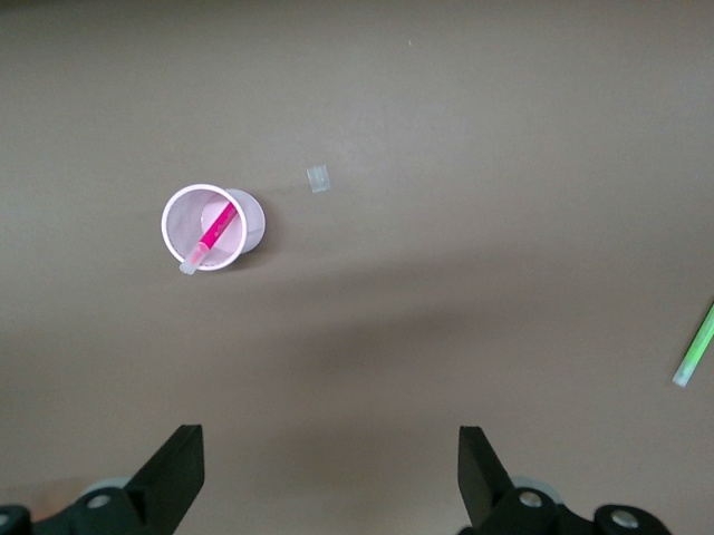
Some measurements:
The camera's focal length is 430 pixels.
How far would I have to move to get from the marker at [213, 233] to the spot at [52, 304] in a straight line? Use a full sentence.
Answer:
In the real scene, the marker at [213, 233] and the spot at [52, 304] are separated by 10.8 inches, point to point.
quick check: the spot at [52, 304] or the marker at [213, 233] closer to cam? Use a full sentence.
Answer:
Comparing how far the spot at [52, 304] and the marker at [213, 233] are from the camera, the nearer is the marker at [213, 233].
Who is nearer to the camera, the spot at [331, 340] or the cup at [179, 215]? Use a full sentence.
Answer:
Comparing the spot at [331, 340] and the cup at [179, 215], the smaller distance from the camera belongs to the cup at [179, 215].
How much further from the lens than the spot at [454, 52] is the spot at [409, 469]? Use a full sentence.
Answer:
From the camera, the spot at [409, 469] is more distant than the spot at [454, 52] by 3.9 inches.
